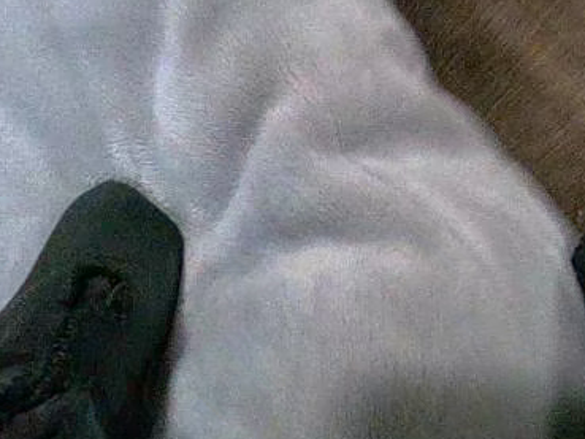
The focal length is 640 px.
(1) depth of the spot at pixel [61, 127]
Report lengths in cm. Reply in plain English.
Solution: Around 9.8 cm.
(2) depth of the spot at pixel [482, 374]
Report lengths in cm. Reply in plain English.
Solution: Around 7.8 cm.
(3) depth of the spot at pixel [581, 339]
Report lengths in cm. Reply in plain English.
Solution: Around 8.3 cm.
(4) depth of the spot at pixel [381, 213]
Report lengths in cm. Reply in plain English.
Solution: Around 8.4 cm.
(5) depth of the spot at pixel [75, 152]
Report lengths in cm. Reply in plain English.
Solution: Around 9.9 cm.
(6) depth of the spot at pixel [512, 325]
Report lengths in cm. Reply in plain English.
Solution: Around 8.1 cm.
